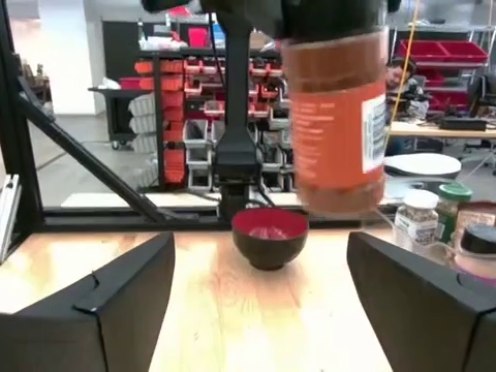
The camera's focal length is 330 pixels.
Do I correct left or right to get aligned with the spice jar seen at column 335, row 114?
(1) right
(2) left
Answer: 1
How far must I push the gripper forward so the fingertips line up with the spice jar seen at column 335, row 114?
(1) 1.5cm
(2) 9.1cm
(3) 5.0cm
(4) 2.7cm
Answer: 3
